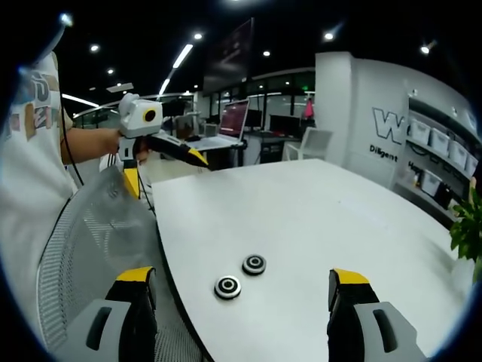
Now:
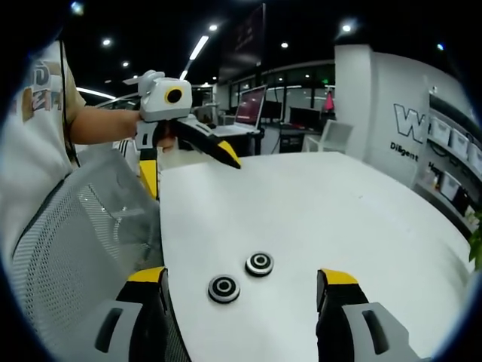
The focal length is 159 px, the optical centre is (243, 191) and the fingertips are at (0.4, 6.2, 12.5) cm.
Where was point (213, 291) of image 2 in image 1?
[219, 289]
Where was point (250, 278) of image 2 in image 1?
[247, 277]
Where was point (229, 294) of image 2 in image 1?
[232, 291]
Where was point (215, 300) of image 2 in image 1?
[220, 297]
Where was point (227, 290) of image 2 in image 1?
[231, 288]
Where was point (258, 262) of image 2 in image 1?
[253, 263]
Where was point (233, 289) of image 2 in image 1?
[236, 287]
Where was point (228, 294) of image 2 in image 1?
[232, 291]
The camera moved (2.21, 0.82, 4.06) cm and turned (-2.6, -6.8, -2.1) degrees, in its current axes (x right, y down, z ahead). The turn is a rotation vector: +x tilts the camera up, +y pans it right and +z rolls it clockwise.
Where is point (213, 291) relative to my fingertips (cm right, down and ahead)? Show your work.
Match in image 1: (219, 289)
Lens distortion: large, but it has little effect on this depth
Corrected for the turn = (219, 289) rotated by (2.6, 6.8, 2.1) degrees = (235, 278)
Disparity in x = 235 - 213 = 22 px
Pixels from centre = 235 - 243 = -8 px
Depth = (focal length × move right - pixels from centre × move ahead) / disparity = (159 × 2.21 - (-8) × 4.06) / 22 = (351.39 - (-32.48)) / 22 = 383.87 / 22 = 17.4 cm
Right of the camera ≈ -3.8 cm
Down from the camera ≈ 12.9 cm
Offset = (right, down, depth) - fingertips = (-3.8, 12.9, 17.4) - (0.4, 6.2, 12.5) = (-4.2, 6.7, 4.9) cm
Would closing now pinch that exact spot? no
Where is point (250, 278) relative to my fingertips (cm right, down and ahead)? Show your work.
Match in image 1: (247, 277)
Lens distortion: large, but it has little effect on this depth
Corrected for the turn = (247, 277) rotated by (2.6, 6.8, 2.1) degrees = (263, 269)
Disparity in x = 263 - 250 = 13 px
Pixels from centre = 263 - 243 = 20 px
Depth = (focal length × move right - pixels from centre × move ahead) / disparity = (159 × 2.21 - 20 × 4.06) / 13 = (351.39 - 81.2) / 13 = 270.19 / 13 = 20.8 cm
Right of the camera ≈ 1.1 cm
Down from the camera ≈ 12.7 cm
Offset = (right, down, depth) - fingertips = (1.1, 12.7, 20.8) - (0.4, 6.2, 12.5) = (0.7, 6.5, 8.3) cm
Would closing now pinch that exact spot? no
